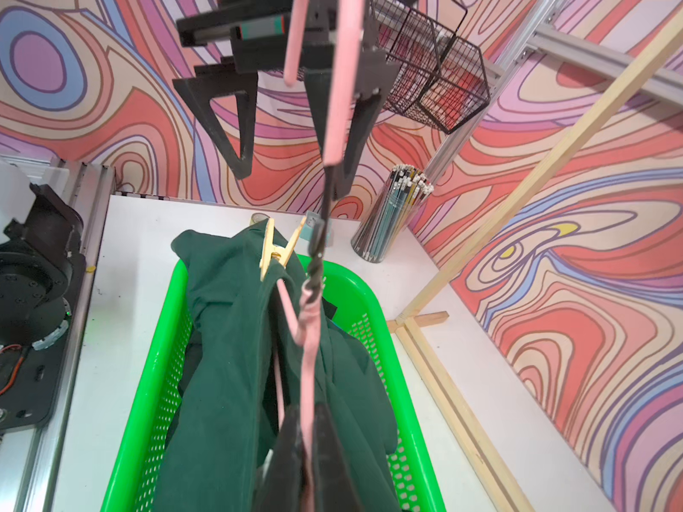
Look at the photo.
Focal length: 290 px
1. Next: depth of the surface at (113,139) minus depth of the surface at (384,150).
-260 millimetres
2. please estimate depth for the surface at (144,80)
417 millimetres
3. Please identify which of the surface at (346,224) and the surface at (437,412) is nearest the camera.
the surface at (437,412)
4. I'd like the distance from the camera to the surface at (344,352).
297 millimetres
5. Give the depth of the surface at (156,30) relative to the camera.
387 millimetres
